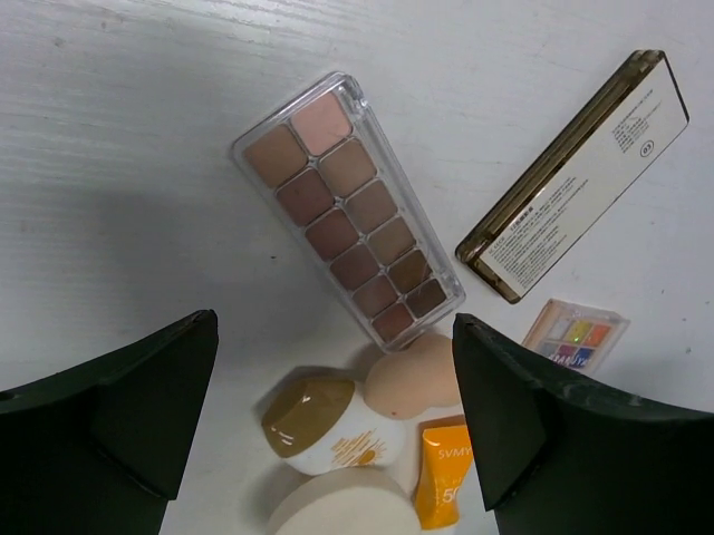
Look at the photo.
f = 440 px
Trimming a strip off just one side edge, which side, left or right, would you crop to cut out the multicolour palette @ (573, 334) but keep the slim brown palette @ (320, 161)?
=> Right
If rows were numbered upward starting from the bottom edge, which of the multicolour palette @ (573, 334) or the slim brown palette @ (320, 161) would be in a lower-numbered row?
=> The multicolour palette
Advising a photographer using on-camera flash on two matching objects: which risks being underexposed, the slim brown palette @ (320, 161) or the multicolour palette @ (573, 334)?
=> The multicolour palette
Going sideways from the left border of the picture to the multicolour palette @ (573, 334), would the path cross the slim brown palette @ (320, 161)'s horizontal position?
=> Yes
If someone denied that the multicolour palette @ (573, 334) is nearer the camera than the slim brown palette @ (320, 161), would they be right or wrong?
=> Right
